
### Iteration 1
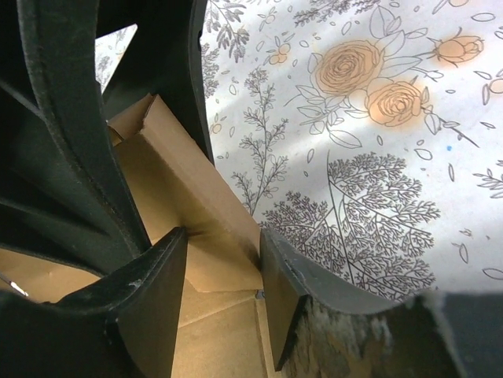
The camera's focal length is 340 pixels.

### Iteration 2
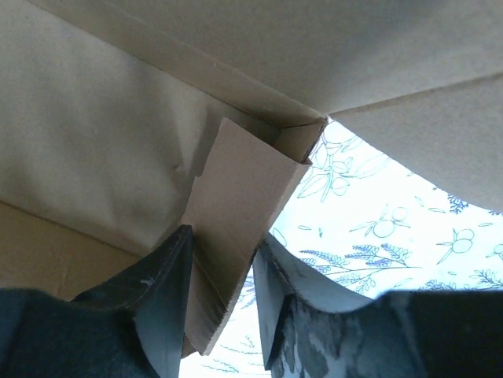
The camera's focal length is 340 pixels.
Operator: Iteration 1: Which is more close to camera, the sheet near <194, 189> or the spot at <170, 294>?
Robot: the spot at <170, 294>
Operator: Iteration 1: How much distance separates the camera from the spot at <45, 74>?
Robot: 0.067 m
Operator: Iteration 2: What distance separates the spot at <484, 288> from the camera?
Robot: 0.210 m
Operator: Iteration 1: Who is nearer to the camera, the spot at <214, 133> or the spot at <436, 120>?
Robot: the spot at <436, 120>
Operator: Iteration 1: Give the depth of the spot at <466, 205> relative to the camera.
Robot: 0.154 m
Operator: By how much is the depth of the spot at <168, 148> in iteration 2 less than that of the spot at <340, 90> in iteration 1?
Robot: 0.050 m
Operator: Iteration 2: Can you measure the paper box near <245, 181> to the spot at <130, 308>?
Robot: 0.079 m
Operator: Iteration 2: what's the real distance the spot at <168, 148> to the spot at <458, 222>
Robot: 0.157 m
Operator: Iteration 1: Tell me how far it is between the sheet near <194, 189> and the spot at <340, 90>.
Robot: 0.118 m
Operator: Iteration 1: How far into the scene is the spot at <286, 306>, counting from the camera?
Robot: 0.088 m
